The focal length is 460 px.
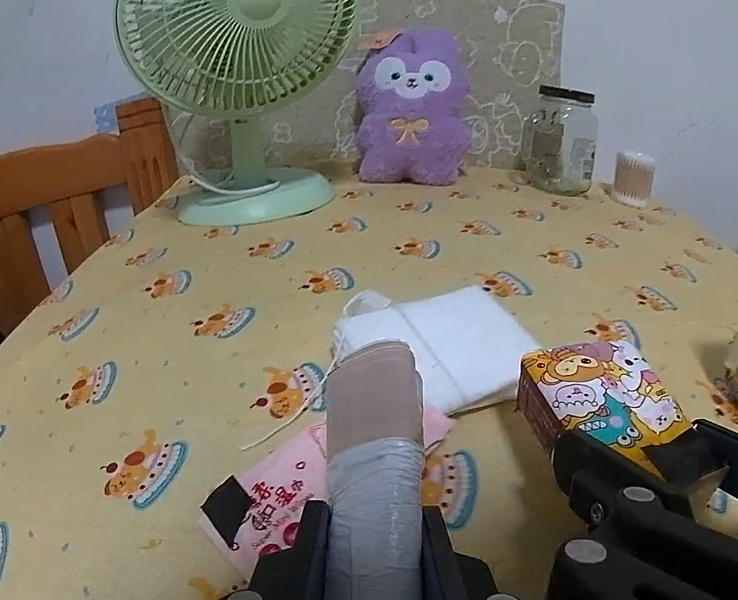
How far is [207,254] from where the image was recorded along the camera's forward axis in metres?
0.367

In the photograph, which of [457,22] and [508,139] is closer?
[457,22]

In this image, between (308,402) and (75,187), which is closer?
(308,402)

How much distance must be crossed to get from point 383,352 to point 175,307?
201 mm

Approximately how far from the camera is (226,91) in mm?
352

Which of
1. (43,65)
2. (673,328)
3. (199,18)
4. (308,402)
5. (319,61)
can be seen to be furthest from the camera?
(43,65)

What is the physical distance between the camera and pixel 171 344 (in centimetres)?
24.6

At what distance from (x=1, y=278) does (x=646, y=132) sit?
112.6cm

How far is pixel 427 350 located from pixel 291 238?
0.740 ft

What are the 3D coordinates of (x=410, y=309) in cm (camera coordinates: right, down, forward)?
(1.9, 0.4, 21.4)

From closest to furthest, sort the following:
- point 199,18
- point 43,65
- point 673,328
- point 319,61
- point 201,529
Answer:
point 201,529
point 673,328
point 199,18
point 319,61
point 43,65

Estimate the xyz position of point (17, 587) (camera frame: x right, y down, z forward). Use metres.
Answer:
(-0.131, 0.096, 0.107)

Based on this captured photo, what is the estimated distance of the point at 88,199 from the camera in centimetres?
62.1

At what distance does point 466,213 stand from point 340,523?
388 mm

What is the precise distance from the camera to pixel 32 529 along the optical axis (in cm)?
13.1

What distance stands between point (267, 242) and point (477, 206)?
22.0cm

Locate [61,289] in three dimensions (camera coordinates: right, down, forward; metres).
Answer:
(-0.259, -0.022, 0.331)

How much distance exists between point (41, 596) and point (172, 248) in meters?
0.320

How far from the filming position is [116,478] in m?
0.159

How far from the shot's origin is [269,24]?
32.4 centimetres

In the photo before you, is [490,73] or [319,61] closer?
[319,61]

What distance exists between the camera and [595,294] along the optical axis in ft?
0.980

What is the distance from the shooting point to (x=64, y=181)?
59.9cm
